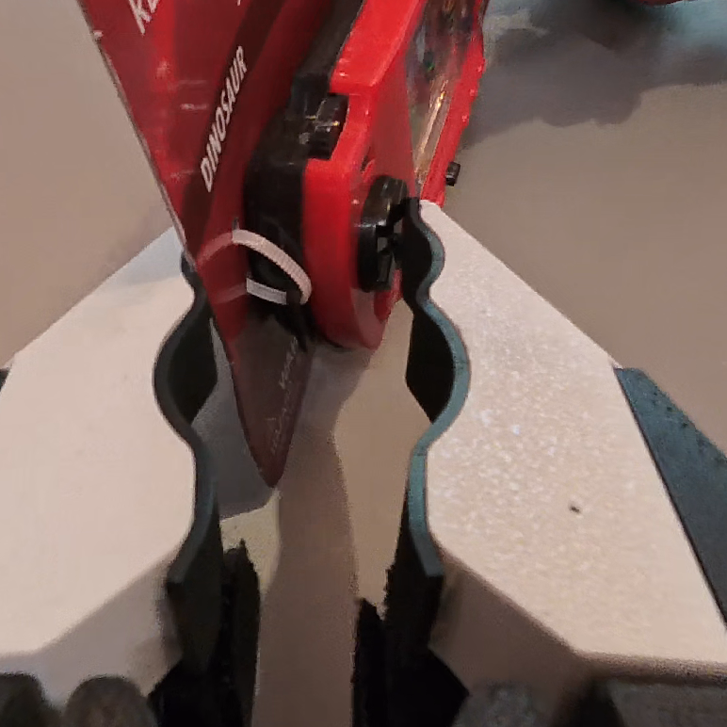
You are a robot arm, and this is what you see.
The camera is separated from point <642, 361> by 0.240m.
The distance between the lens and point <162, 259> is 0.112m.
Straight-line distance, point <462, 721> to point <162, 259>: 0.076m.
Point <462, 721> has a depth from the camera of 0.061m.
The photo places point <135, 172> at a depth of 0.213m.
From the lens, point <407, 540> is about 0.078m away.
